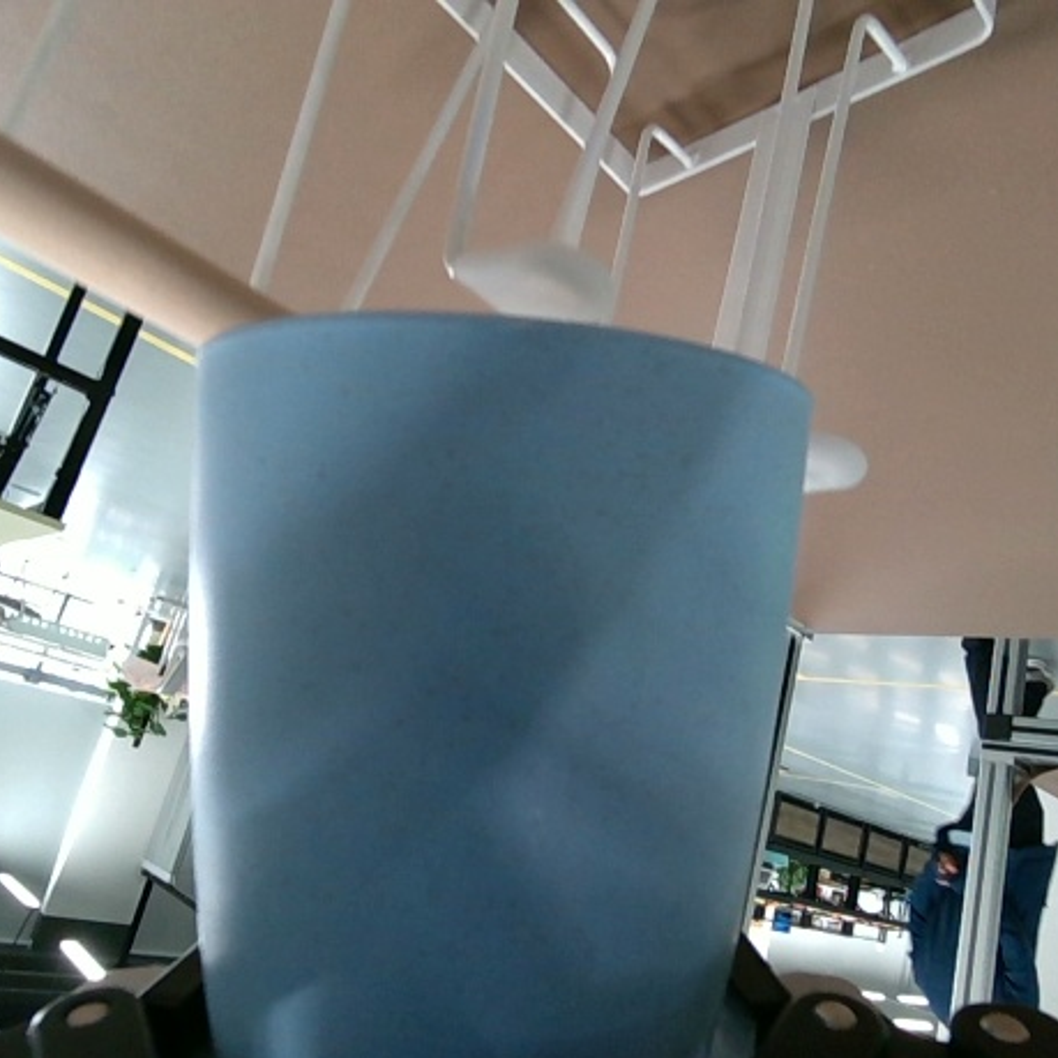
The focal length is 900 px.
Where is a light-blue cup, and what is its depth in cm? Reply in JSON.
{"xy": [494, 718], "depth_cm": 8.7}
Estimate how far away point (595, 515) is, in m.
0.09
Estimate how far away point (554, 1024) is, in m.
0.09
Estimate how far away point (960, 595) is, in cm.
70.4
